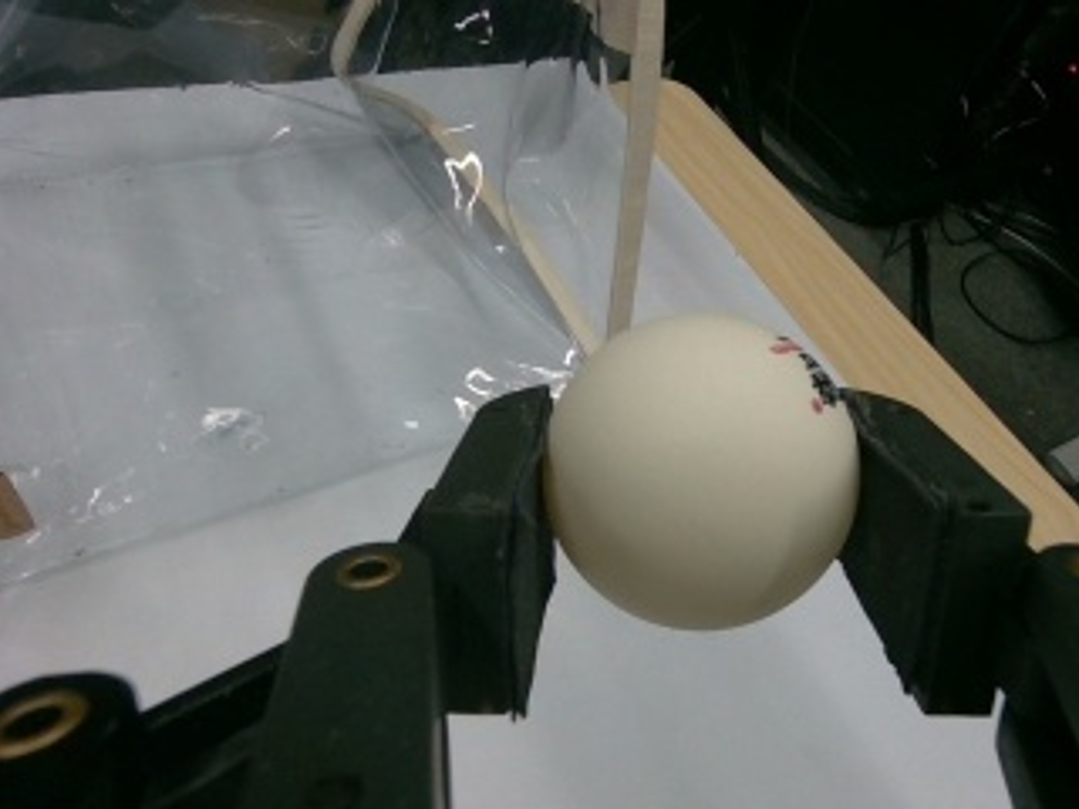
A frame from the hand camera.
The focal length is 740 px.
Ignore everything else; how wide is the white ping-pong ball located at (x=699, y=463)? (in metres) Format: JSON
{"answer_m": 0.036}
